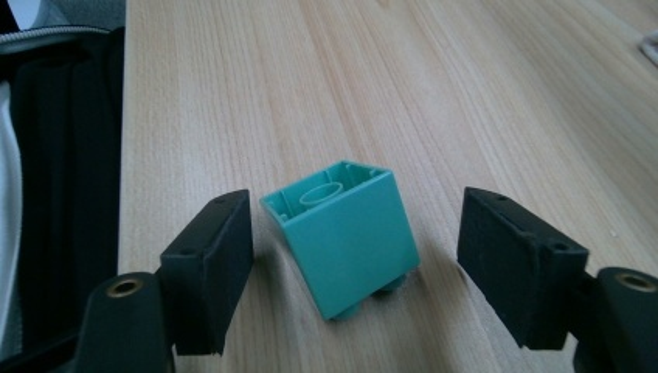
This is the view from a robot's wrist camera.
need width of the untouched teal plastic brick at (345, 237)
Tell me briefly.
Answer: The breadth of the untouched teal plastic brick at (345, 237) is about 3.1 cm.
